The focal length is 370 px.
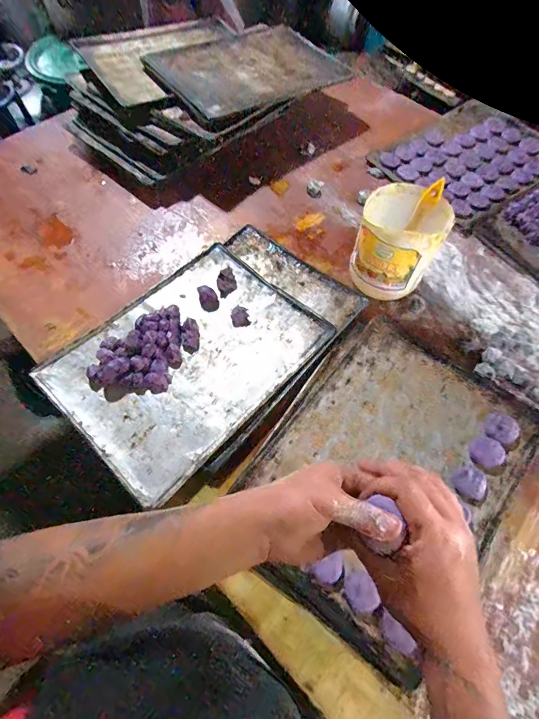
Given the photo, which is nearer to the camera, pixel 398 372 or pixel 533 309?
pixel 398 372

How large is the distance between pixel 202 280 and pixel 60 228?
360 millimetres

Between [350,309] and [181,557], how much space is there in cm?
53.8

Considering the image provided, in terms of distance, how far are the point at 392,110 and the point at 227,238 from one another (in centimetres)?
73.4

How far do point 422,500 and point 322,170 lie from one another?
2.866ft

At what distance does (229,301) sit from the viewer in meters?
0.734

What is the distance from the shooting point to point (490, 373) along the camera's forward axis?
66.0 centimetres

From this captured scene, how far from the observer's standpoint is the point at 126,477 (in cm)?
57.3

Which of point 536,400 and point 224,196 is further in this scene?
point 224,196

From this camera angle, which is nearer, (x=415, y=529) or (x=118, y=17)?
(x=415, y=529)

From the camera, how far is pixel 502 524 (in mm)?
574

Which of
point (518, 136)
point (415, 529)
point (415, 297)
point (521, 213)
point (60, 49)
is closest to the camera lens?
point (415, 529)

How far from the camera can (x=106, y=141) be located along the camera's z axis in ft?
2.922

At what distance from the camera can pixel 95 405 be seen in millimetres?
623

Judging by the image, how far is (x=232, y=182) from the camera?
883mm

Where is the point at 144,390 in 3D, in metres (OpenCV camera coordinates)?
(-0.219, 0.054, 0.649)

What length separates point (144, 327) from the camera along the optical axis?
684 millimetres

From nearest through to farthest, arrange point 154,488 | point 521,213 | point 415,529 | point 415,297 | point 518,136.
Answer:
1. point 415,529
2. point 154,488
3. point 415,297
4. point 521,213
5. point 518,136

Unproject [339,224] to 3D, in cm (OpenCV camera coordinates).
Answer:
(16.2, -31.3, 86.1)

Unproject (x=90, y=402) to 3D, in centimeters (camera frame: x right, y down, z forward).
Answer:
(-30.2, 7.3, 62.3)

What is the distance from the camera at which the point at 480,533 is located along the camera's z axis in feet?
1.795

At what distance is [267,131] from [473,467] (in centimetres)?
84.3

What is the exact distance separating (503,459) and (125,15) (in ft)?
7.969
